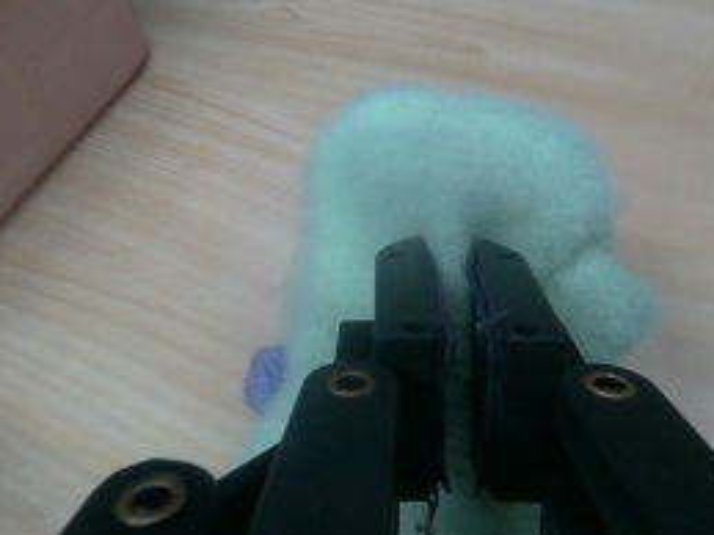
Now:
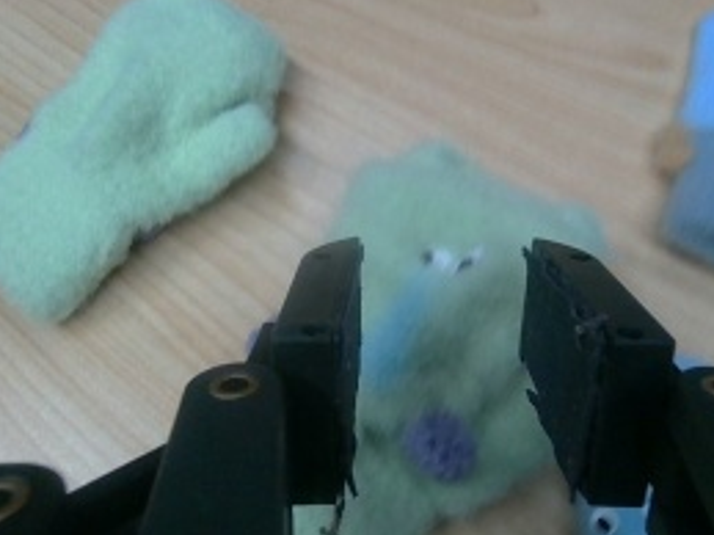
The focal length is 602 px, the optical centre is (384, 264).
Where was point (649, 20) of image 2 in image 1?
out of view
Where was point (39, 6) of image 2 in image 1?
[154, 347]
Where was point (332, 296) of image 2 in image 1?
on the gripper
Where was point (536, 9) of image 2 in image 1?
out of view
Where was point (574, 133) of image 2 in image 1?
out of view
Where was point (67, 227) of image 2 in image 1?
out of view
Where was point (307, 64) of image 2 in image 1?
hidden
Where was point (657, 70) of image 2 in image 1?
out of view
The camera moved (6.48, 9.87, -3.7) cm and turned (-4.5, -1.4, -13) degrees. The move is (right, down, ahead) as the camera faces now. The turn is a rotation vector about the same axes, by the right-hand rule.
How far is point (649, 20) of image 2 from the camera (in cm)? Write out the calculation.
Same point in image 1: out of view, so can't triangulate
Depth by eye ≈ 21.4 cm
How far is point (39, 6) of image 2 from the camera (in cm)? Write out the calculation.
Same point in image 1: (154, 347)
Lens distortion: small
Without the rotation = (154, 347) rotated by (4.5, 1.4, 13) degrees = (164, 248)
Shift in y = 248 − 6 = 242 px
Pixels from centre = 248 − 264 = -16 px
Depth = (focal length × move down − pixels from centre × move ahead) / shift = (602 × 9.87 − (-16) × (-3.7)) / 242 = (5941.74 − 59.2) / 242 = 5882.54 / 242 = 24.3 cm
